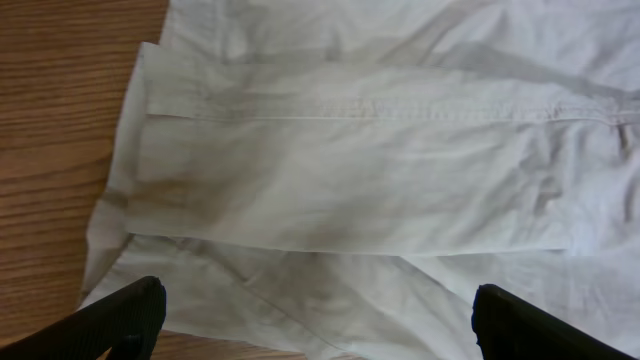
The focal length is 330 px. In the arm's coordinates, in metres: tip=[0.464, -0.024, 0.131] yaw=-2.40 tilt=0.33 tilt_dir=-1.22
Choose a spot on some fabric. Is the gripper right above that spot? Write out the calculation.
Fabric: at (345, 160)
Where the gripper would land: (294, 200)
Gap right in the image ~ 0.036 m
Gap up in the image ~ 0.028 m
Image right, in the arm's axes = (cos(yaw), sin(yaw)) = (cos(-2.40), sin(-2.40)) = (-0.737, -0.675)
Image up, in the arm's axes = (-sin(yaw), cos(yaw)) = (0.675, -0.737)
Move = gap right * image right + gap up * image up = 0.036 * (-0.737, -0.675) + 0.028 * (0.675, -0.737) = (-0.008, -0.045) m
Target = tip + move = (0.464, -0.024) + (-0.008, -0.045) = (0.456, -0.069) m
Distance to move = sqrt((-0.008)**2 + (-0.045)**2) = 0.046 m
Lined up (within 0.02 m)? 0.046 >= 0.02, so no
